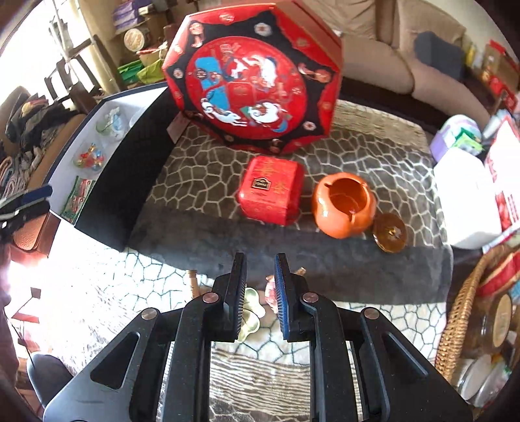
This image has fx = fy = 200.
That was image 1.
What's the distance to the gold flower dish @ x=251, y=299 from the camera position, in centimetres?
24
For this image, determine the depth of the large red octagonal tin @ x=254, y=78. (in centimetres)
21
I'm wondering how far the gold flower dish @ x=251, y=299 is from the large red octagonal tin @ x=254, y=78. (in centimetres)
28
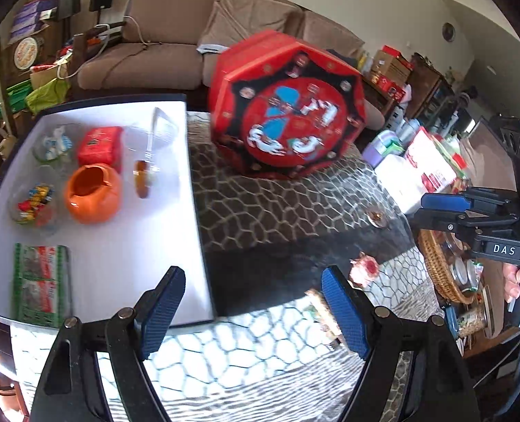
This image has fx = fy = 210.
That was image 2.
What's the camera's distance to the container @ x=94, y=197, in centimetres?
20
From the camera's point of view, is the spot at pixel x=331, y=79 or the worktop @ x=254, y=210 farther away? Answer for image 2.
worktop @ x=254, y=210
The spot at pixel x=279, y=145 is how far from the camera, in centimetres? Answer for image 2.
33
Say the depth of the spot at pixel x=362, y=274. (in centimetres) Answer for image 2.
30
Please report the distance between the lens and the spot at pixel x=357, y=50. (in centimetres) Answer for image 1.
61
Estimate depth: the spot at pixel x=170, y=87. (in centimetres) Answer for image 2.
75
